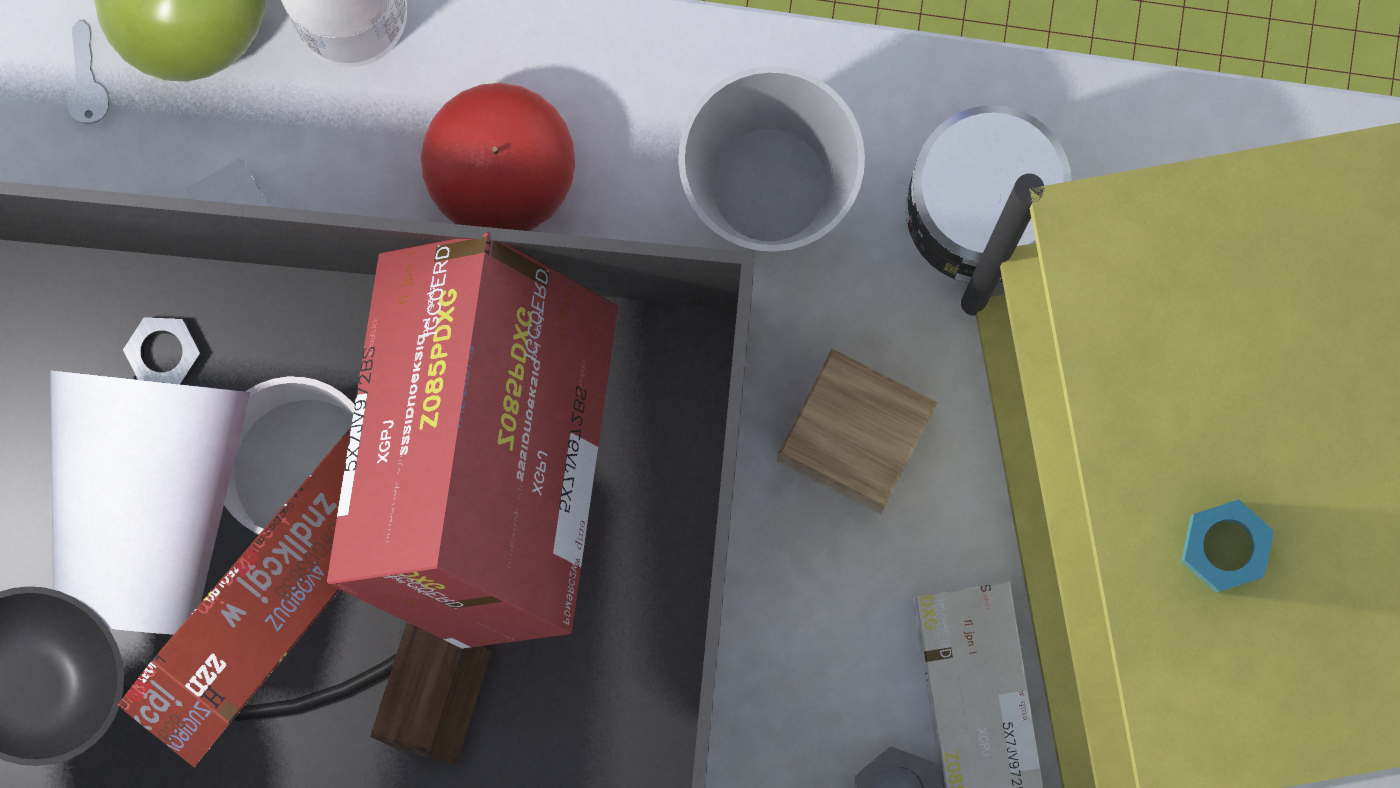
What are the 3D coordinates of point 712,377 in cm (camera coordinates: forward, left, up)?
(272.5, -0.6, 0.8)

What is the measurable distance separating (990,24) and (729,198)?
36.40 inches

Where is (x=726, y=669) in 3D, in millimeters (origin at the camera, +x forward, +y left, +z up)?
(2717, -13, -132)

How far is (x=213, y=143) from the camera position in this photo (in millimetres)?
2738

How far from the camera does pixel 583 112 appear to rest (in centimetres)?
273.8

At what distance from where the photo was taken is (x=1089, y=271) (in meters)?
2.247

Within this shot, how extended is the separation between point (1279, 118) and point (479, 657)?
0.467m

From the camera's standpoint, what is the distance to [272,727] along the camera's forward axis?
2712 millimetres

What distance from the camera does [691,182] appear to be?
264.0 cm

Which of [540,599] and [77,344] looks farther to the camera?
[77,344]

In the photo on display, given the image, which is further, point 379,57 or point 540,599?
point 379,57

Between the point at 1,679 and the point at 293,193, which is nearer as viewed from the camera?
the point at 1,679

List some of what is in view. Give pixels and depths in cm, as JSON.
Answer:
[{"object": "can", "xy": [975, 182], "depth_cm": 262.5}]

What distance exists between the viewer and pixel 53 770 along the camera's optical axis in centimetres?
271.1

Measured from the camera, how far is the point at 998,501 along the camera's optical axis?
8.934 ft

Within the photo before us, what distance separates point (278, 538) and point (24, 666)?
0.447 feet

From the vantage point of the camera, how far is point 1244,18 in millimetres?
3628

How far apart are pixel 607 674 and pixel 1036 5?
40.39 inches
